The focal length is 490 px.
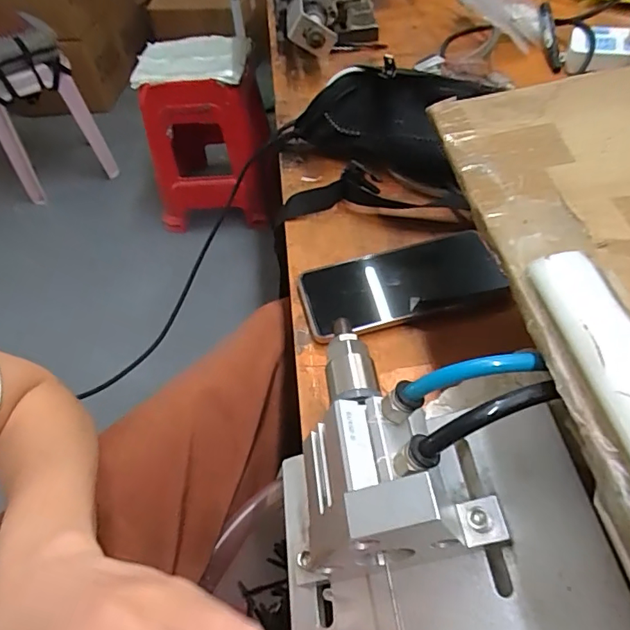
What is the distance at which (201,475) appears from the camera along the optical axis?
0.433 m

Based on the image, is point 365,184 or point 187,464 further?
point 365,184

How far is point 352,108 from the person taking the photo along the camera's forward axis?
1.672 ft

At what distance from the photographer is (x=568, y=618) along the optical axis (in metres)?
0.210

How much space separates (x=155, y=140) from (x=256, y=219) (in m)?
0.388

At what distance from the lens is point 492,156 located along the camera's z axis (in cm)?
29.7

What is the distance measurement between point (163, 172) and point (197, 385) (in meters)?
1.298

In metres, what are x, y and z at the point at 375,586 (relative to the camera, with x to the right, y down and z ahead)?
(0.031, 0.137, 0.249)

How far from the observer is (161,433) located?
1.433 ft

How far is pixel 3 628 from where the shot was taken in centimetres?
18.8

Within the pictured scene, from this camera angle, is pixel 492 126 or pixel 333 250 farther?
pixel 333 250

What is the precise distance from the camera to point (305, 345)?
389 mm

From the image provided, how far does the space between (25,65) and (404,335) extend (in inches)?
73.55

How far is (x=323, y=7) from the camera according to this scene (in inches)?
27.27

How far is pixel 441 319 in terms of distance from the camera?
0.390m

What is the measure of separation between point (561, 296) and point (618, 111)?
171 mm

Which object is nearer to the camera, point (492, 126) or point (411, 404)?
point (411, 404)

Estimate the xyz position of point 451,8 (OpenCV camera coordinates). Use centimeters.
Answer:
(20.9, -46.7, 75.5)

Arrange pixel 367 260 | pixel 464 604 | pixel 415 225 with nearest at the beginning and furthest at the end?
1. pixel 464 604
2. pixel 367 260
3. pixel 415 225

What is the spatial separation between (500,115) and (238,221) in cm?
141.2

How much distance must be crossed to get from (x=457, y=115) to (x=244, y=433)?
316 millimetres

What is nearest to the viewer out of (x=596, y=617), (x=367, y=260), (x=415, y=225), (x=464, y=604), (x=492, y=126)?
(x=596, y=617)

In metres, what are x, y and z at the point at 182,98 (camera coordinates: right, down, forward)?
(-0.387, -0.631, 1.435)
